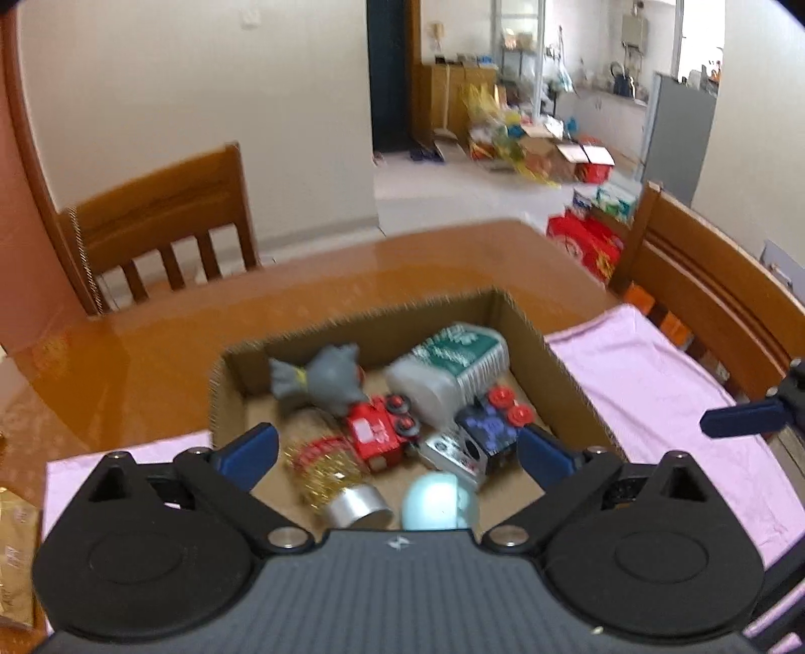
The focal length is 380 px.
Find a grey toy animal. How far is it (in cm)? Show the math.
Pixel: (328, 385)
Opposite edges: (272, 392), (361, 376)
Apparent size = √((361 - 272)² + (392 - 376)²) = 90 px
Physical size ≈ 7.1 cm
Depth = focal length · physical size / apparent size = 380 · 7.1 / 90 = 30.0 cm
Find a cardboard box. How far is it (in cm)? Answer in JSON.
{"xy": [241, 398], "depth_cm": 30.0}
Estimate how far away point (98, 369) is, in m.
0.359
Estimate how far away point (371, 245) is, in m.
0.528
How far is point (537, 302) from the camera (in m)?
0.435
